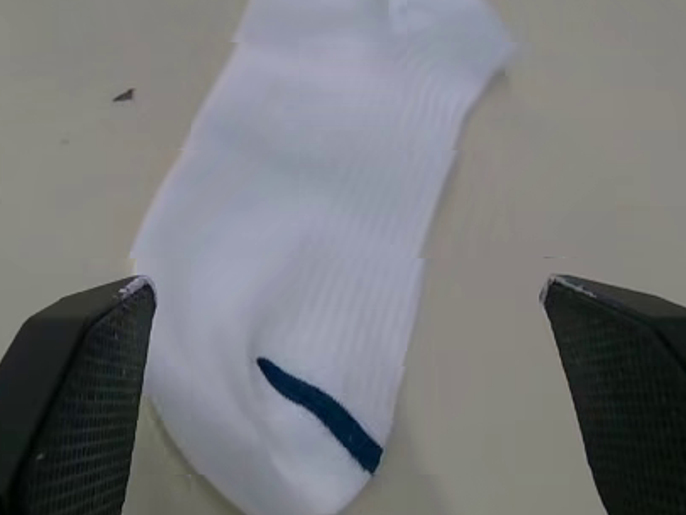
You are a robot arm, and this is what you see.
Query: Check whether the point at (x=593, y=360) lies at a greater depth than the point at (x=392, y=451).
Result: no
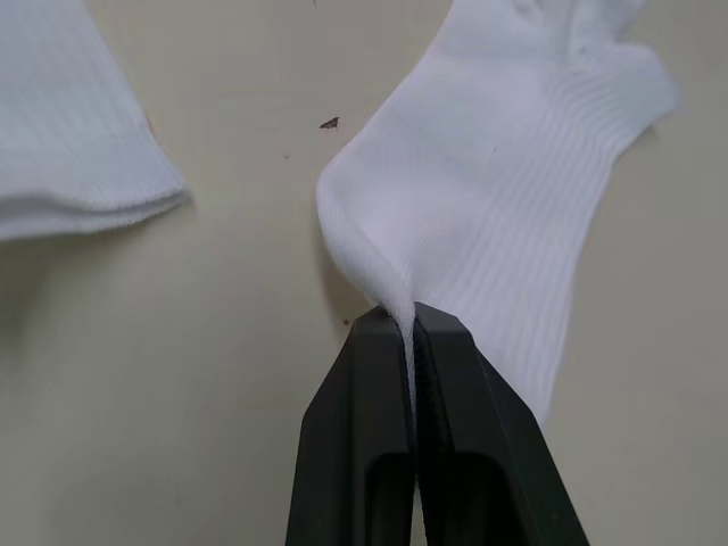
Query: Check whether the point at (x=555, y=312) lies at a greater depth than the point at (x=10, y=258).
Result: yes
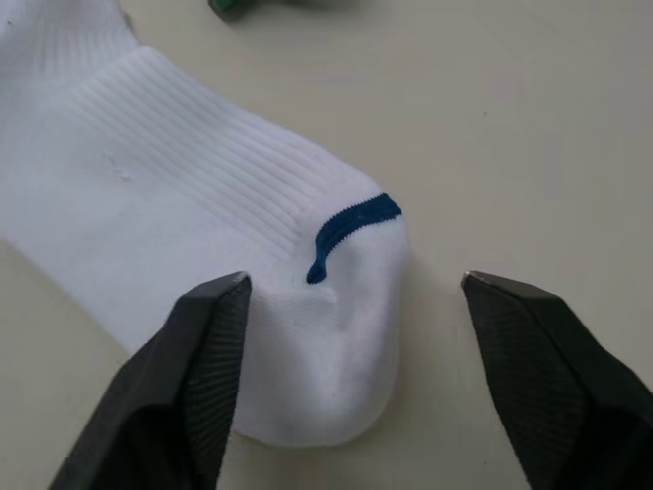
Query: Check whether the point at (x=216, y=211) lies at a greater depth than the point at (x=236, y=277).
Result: yes
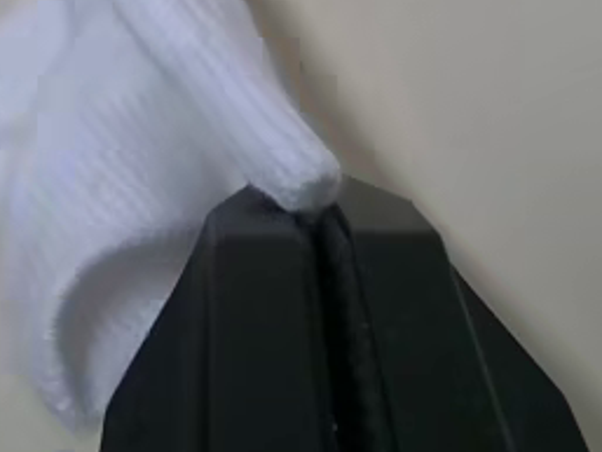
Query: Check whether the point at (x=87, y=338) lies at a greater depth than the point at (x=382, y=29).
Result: no
